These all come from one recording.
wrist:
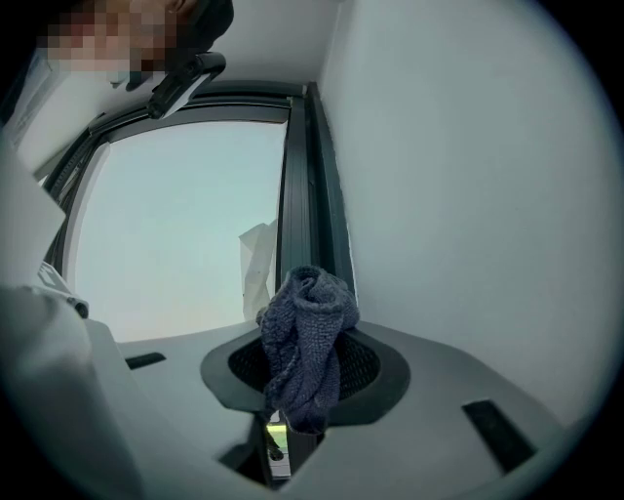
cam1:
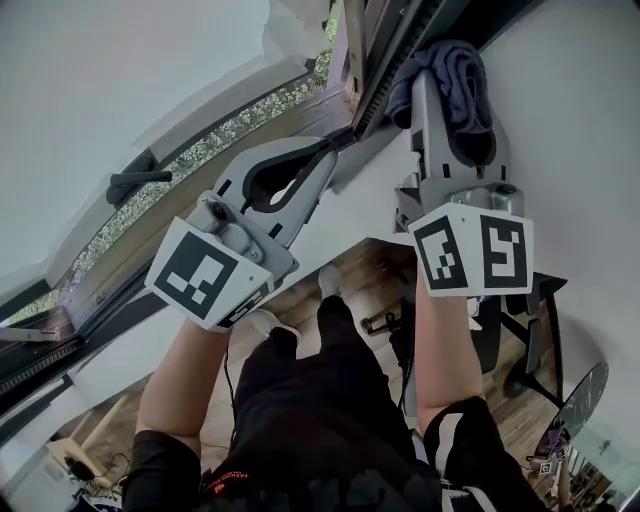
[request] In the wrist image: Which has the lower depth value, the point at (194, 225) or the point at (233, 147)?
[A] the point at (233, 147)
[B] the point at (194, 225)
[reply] B
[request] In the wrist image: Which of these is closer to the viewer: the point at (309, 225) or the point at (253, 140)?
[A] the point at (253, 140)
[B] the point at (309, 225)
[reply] B
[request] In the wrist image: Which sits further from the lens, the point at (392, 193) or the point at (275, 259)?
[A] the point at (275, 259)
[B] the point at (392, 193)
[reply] A
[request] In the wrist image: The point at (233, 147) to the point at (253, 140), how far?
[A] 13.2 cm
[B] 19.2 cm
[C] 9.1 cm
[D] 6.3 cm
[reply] D
